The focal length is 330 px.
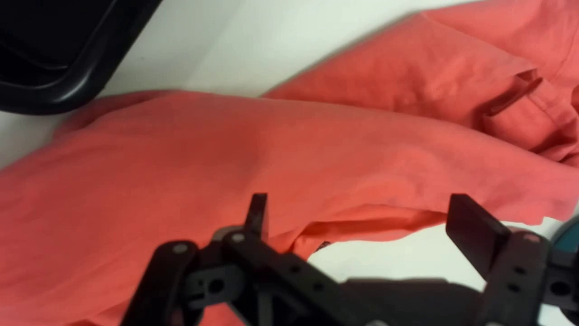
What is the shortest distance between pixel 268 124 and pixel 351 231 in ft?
0.334

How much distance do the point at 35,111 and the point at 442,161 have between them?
0.712ft

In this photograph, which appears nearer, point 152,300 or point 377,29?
point 152,300

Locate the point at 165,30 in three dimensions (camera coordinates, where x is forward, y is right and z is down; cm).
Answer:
(17.4, -6.6, -7.0)

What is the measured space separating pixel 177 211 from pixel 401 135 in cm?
13.1

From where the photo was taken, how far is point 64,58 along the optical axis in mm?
164

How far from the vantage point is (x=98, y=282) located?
0.166 metres

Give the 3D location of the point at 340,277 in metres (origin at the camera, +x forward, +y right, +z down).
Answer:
(0.286, 0.042, 0.097)

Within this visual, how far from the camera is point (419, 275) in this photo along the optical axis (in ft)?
1.016

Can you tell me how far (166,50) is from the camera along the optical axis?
179 mm

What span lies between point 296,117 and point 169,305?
0.382 feet

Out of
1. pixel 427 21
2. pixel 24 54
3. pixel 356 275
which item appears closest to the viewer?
pixel 24 54

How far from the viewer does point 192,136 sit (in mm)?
169

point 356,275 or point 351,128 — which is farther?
point 356,275

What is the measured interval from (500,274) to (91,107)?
0.194m

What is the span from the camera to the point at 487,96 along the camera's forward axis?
0.739 ft

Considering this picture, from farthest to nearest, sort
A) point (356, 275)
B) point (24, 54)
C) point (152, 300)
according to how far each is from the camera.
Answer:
1. point (356, 275)
2. point (24, 54)
3. point (152, 300)

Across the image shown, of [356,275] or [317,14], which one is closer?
[317,14]

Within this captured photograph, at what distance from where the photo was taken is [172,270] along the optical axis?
0.321 feet

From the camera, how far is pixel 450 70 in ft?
0.687

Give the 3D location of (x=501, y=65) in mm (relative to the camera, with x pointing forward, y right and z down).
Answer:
(213, 135, -63)

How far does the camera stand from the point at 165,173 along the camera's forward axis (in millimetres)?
167

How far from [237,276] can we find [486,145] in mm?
180
